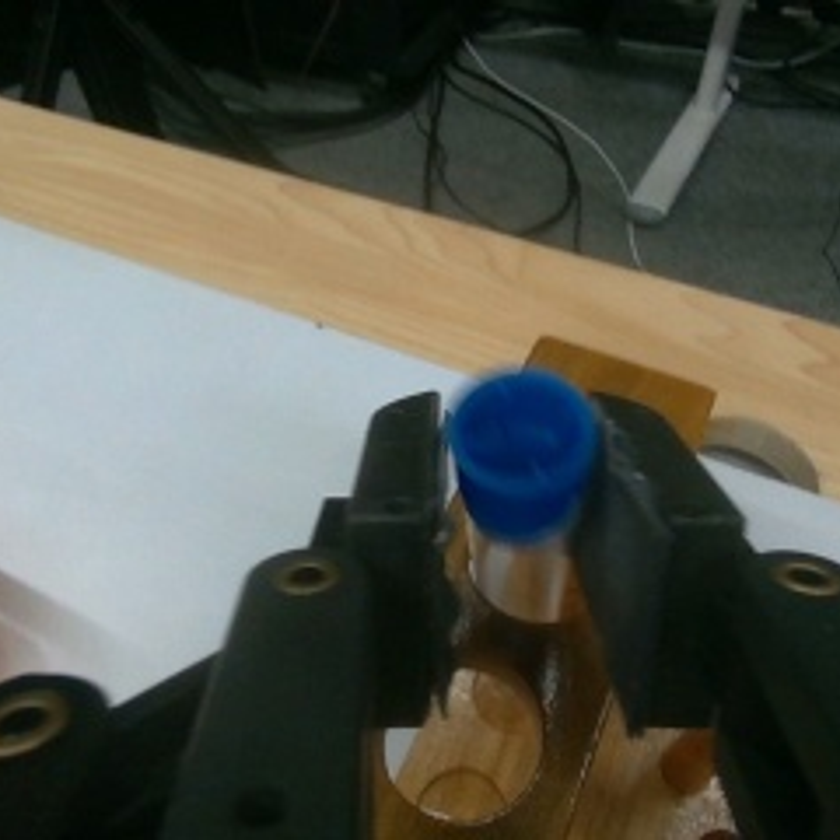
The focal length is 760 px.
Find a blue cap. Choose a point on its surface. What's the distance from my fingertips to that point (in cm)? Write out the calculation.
Where the fingertips would meet: pixel (496, 463), depth: about 11.2 cm
Blue cap: pixel (523, 428), depth: about 7.5 cm
Ahead = object depth - fingertip depth = 7.5 - 11.2 = -3.7 cm
Right of the fingertips: about 0.0 cm
Down from the fingertips: about -0.6 cm
Straight-line distance = sqrt(ahead^2 + right^2 + down^2) = sqrt((-3.7)^2 + 0.0^2 + (-0.6)^2) = 3.7 cm
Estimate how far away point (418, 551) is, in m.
0.074
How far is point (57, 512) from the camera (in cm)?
22.9
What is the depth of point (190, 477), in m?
0.235
